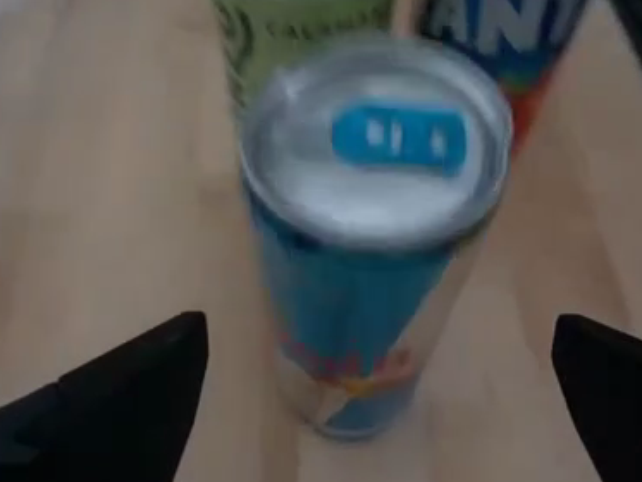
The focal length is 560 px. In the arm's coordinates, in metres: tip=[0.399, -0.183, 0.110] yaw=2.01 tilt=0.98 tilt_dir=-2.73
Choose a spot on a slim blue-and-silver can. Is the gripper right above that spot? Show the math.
Slim blue-and-silver can: at (376, 257)
Spot straight below the gripper: (354, 480)
Offset right in the picture ≈ -0.004 m
Offset up in the picture ≈ 0.008 m
Picture right, in the arm's axes = (cos(yaw), sin(yaw)) = (cos(2.01), sin(2.01)) = (-0.425, 0.905)
Picture up, in the arm's axes = (-sin(yaw), cos(yaw)) = (-0.905, -0.425)
Move = offset right × picture right + offset up × picture up = -0.004 × (-0.425, 0.905) + 0.008 × (-0.905, -0.425) = (-0.006, -0.007) m
Target = tip + move = (0.399, -0.183) + (-0.006, -0.007) = (0.393, -0.190) m
Length of the move = √((-0.006)² + (-0.007)²) = 0.009 m
Lined up (within 0.02 m)? 0.009 < 0.02, so yes
